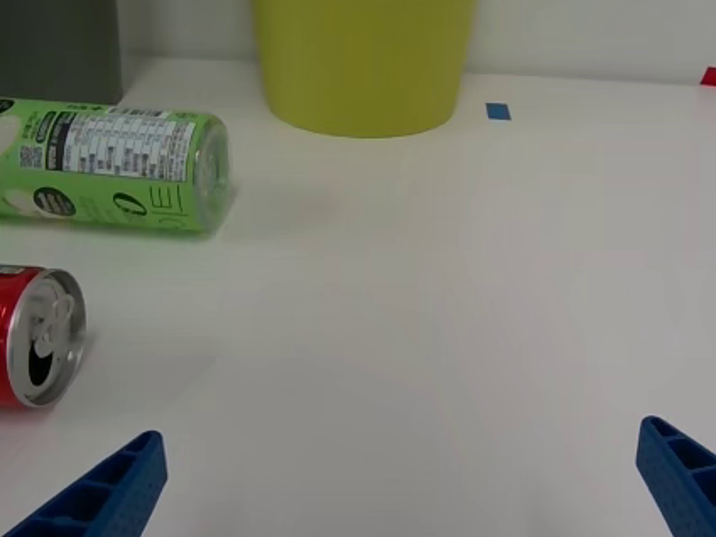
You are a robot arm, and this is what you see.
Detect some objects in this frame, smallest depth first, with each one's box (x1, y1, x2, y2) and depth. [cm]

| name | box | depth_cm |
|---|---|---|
| red soda can | [0, 265, 86, 409] | 24.6 |
| green bottle | [0, 98, 230, 233] | 33.1 |

